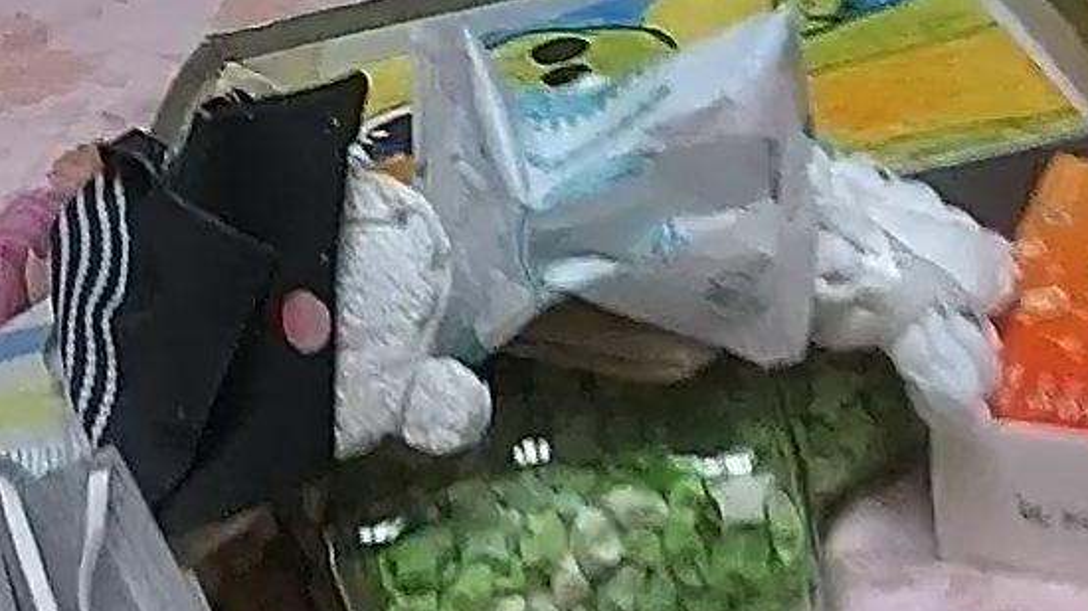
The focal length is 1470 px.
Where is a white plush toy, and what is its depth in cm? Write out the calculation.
Location: (392, 279)
Edge pixels: (408, 185), (414, 448)
Size in the image = sqrt((414 - 408)^2 + (448 - 185)^2) = 263 px
Physical size: about 5.2 cm
Distance = focal length * physical size / size in the image = 1470 * 5.2 / 263 = 29.1 cm
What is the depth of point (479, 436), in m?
0.294
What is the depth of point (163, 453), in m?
0.305
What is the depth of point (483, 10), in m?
0.645
